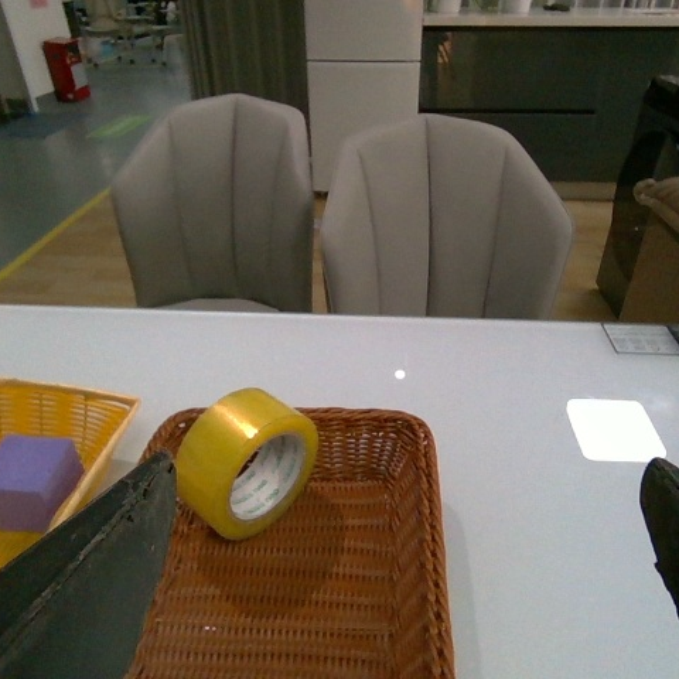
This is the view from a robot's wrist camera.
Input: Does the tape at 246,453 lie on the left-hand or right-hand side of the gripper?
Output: Left for the tape at 246,453.
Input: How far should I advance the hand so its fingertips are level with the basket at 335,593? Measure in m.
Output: The basket at 335,593: 0.204 metres.
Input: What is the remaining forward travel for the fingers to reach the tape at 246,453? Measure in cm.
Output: 24.4 centimetres forward.
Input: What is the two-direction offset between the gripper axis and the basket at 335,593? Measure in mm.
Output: You'd move 29 millimetres left and 313 millimetres down.
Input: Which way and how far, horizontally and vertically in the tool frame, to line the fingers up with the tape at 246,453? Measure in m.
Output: Shift 0.094 metres left and 0.207 metres down.
